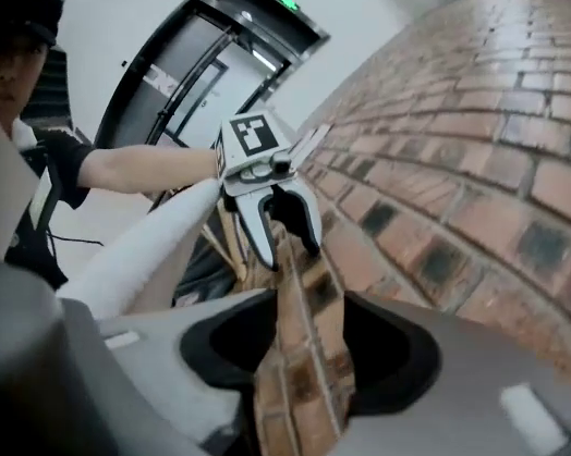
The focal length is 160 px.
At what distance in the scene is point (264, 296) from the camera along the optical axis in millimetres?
89

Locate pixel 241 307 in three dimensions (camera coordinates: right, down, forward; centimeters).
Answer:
(-2.0, 3.6, 7.2)

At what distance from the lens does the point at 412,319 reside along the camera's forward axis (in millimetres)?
50

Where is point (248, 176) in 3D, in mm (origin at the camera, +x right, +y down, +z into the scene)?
(-46, -63, 199)

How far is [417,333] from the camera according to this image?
0.040 meters

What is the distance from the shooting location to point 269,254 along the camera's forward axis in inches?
7.32

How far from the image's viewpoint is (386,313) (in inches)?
2.32

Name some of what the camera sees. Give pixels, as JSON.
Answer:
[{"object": "cloth", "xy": [147, 243]}]

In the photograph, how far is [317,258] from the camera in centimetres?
21.6

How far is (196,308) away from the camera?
0.067 metres

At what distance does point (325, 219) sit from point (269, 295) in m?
0.172

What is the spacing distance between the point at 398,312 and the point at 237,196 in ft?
0.629

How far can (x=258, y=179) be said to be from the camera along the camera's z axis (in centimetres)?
20.1
